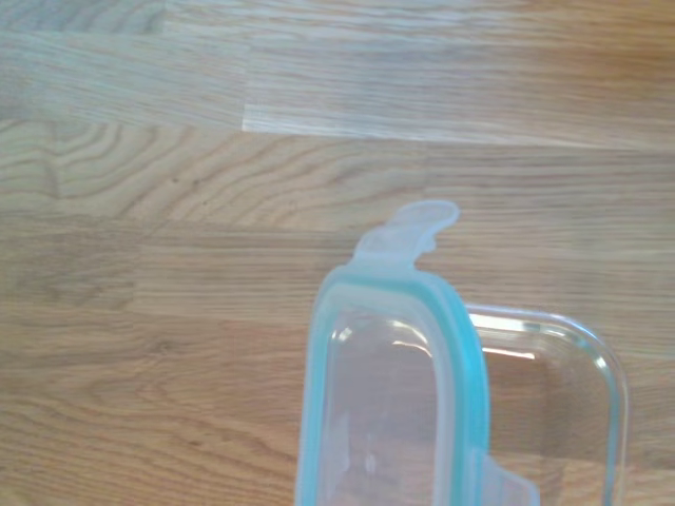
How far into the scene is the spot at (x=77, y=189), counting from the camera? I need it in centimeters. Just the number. 35.0
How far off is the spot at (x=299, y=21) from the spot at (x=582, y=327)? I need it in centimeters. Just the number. 21.6
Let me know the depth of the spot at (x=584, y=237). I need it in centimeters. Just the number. 31.3
